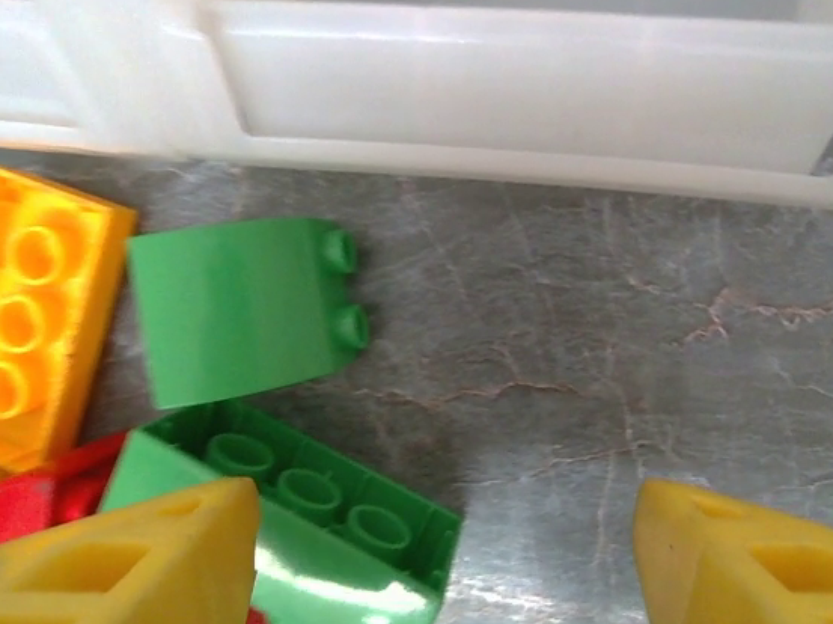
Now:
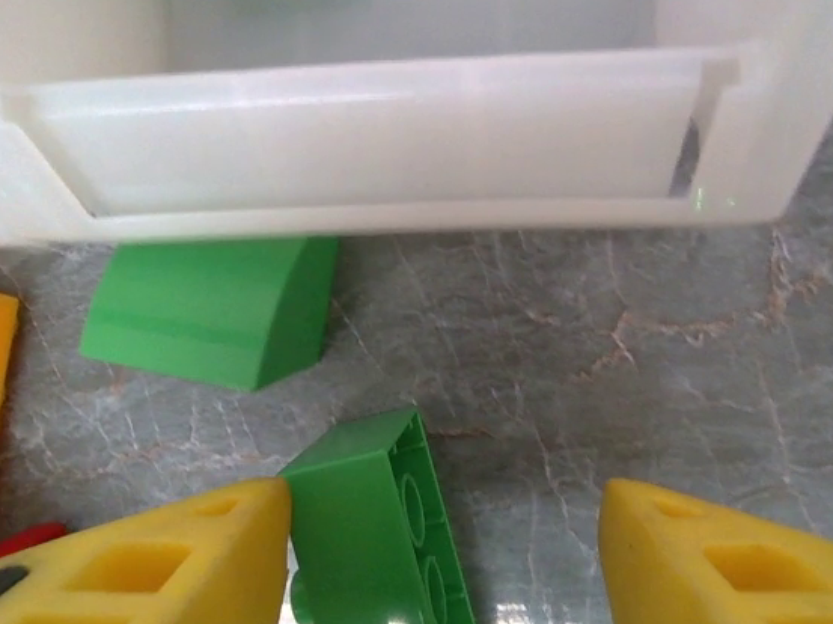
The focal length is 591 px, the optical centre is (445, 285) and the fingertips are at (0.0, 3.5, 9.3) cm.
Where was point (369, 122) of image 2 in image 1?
[537, 70]
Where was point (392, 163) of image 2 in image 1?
[550, 114]
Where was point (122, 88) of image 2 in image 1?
[309, 11]
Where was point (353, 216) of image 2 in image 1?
[494, 160]
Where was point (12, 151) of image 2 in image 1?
[192, 61]
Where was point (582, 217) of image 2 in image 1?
[717, 186]
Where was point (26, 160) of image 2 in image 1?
[202, 71]
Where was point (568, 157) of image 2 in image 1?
[723, 126]
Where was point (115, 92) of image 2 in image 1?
[301, 15]
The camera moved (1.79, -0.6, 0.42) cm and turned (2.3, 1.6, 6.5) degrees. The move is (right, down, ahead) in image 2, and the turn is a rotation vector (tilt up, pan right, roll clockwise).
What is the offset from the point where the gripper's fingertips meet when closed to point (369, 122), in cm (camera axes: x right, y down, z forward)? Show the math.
In image 1: (537, 70)
Lens distortion: small
Without the rotation = (537, 70) rotated by (-2.3, -1.6, -6.5) degrees = (496, 89)
Disparity in x = 496 - 369 = 127 px
Pixels from centre = 496 - 445 = 51 px
Depth = (focal length · move right - pixels from centre · move ahead) / disparity = (591 · 1.79 - 51 · 0.42) / 127 = (1057.89 - 21.42) / 127 = 1036.47 / 127 = 8.2 cm
Right of the camera = (x - centre x) · depth / focal length = (369 - 445) · 8.2 / 591 = -1.1 cm
Down from the camera = (y - centre y) · depth / focal length = (122 - 285) · 8.2 / 591 = -2.3 cm
Offset = (right, down, depth) - fingertips = (-1.1, -2.3, 8.2) - (0.0, 3.5, 9.3) = (-1.1, -5.8, -1.1) cm
Between the fingers? no
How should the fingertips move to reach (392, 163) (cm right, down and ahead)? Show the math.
In image 1: (550, 114)
Lens distortion: small
Without the rotation = (550, 114) rotated by (-2.3, -1.6, -6.5) degrees = (514, 130)
Disparity in x = 514 - 392 = 122 px
Pixels from centre = 514 - 445 = 69 px
Depth = (focal length · move right - pixels from centre · move ahead) / disparity = (591 · 1.79 - 69 · 0.42) / 122 = (1057.89 - 28.98) / 122 = 1028.91 / 122 = 8.4 cm
Right of the camera = (x - centre x) · depth / focal length = (392 - 445) · 8.4 / 591 = -0.8 cm
Down from the camera = (y - centre y) · depth / focal length = (163 - 285) · 8.4 / 591 = -1.7 cm
Offset = (right, down, depth) - fingertips = (-0.8, -1.7, 8.4) - (0.0, 3.5, 9.3) = (-0.8, -5.2, -0.9) cm
Between the fingers? no
